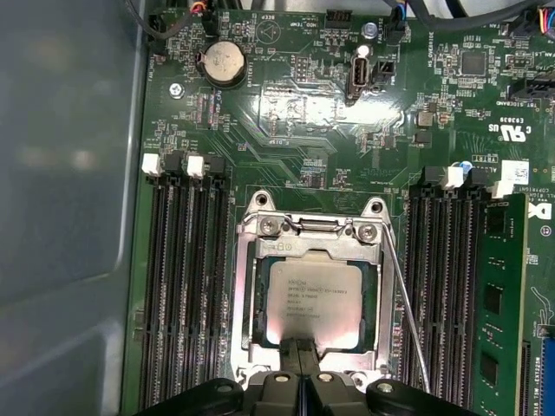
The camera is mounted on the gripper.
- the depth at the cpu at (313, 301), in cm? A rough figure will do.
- 16cm, roughly.
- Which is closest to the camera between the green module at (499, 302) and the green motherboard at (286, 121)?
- I'd say the green module.
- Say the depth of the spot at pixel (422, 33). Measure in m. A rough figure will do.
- I'd estimate 0.17m.
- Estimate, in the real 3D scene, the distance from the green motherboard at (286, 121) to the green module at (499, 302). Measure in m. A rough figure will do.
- Around 0.12m, point to point.
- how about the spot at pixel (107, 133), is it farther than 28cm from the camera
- No.
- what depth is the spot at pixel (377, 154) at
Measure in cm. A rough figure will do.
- Depth: 17cm.
